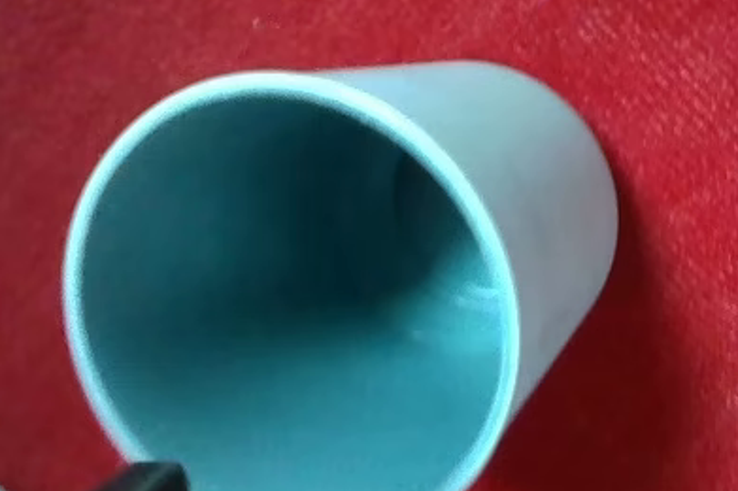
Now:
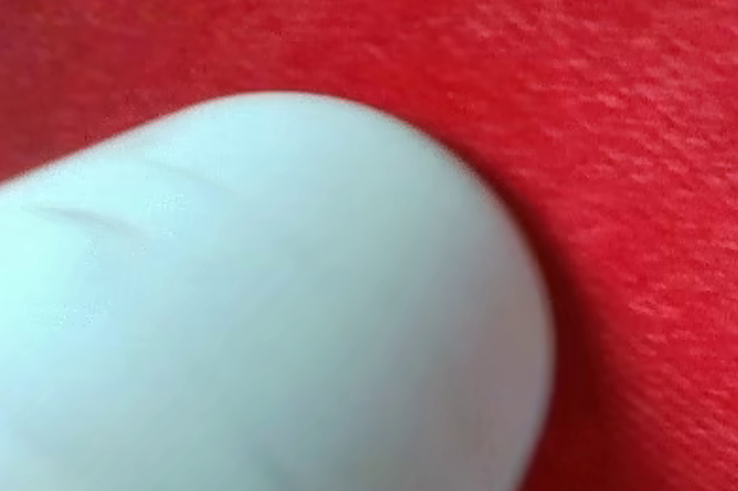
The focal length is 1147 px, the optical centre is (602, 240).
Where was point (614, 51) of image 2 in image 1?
[667, 50]
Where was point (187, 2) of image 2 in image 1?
[405, 18]
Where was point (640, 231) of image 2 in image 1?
[678, 166]
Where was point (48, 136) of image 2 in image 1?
hidden
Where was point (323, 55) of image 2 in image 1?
[486, 51]
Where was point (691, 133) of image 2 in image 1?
[711, 101]
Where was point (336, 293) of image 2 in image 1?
[522, 125]
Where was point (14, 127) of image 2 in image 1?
hidden
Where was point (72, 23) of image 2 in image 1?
[330, 30]
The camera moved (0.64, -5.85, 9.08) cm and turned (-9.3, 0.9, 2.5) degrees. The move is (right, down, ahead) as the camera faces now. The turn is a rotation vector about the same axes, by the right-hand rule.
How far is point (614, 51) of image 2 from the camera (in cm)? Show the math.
Match in image 1: (667, 50)
Lens distortion: small
With the camera's turn undone = (667, 50) rotated by (9.3, -0.9, -2.5) degrees = (638, -151)
Shift in y = -151 - 51 = -202 px
Pixels from centre = -151 - 240 = -391 px
Depth = (focal length * move down - pixels from centre * move ahead) / shift = (1147 * (-5.85) - (-391) * 9.08) / (-202) = (-6709.95 - (-3550.28)) / (-202) = -3159.67 / (-202) = 15.6 cm
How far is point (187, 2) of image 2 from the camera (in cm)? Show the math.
Match in image 1: (405, 18)
Lens distortion: small
With the camera's turn undone = (405, 18) rotated by (9.3, -0.9, -2.5) degrees = (363, -174)
Shift in x = 363 - 187 = 176 px
Pixels from centre = 363 - 602 = -239 px
Depth = (focal length * move right - pixels from centre * move ahead) / shift = (1147 * 0.64 - (-239) * 9.08) / 176 = (734.08 - (-2170.12)) / 176 = 2904.2 / 176 = 16.5 cm
